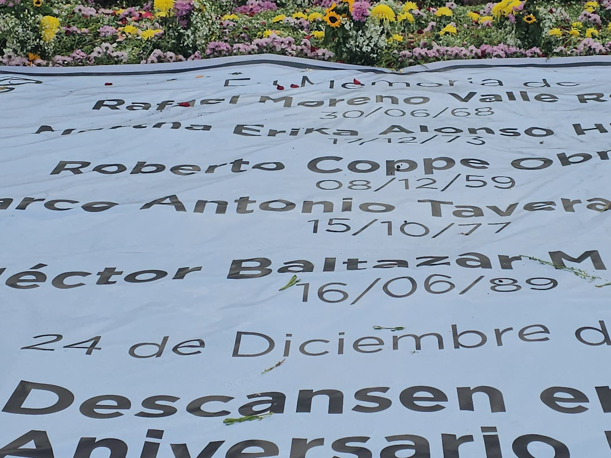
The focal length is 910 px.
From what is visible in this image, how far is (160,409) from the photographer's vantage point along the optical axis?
1997 millimetres

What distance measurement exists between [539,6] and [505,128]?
6.36ft

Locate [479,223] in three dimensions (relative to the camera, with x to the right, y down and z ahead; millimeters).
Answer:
(537, -18, 2785)

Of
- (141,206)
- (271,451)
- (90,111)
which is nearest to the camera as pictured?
(271,451)

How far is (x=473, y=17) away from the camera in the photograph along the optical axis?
5.67 meters

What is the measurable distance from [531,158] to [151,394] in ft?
5.77

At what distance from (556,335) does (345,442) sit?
63 centimetres

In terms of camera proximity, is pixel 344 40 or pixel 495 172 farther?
pixel 344 40

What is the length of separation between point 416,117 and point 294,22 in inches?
91.2

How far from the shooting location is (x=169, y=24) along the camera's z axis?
5168 mm

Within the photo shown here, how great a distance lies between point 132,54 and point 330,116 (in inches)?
80.7

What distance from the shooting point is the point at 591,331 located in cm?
217

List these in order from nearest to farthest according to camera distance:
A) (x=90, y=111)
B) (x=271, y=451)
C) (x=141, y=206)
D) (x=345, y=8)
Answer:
(x=271, y=451), (x=141, y=206), (x=90, y=111), (x=345, y=8)

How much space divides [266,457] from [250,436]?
71 mm

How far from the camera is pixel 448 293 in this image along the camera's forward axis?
7.82ft

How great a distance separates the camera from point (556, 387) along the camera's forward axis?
6.52 feet

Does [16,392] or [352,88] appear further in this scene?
[352,88]

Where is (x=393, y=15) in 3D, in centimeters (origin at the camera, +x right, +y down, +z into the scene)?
(49, -118, 498)

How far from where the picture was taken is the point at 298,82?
415cm

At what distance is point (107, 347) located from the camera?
2.22 meters

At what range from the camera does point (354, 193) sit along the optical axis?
3001 mm

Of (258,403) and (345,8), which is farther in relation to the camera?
(345,8)

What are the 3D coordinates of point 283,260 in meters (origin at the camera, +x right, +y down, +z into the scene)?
(-0.06, 0.09, 2.60)
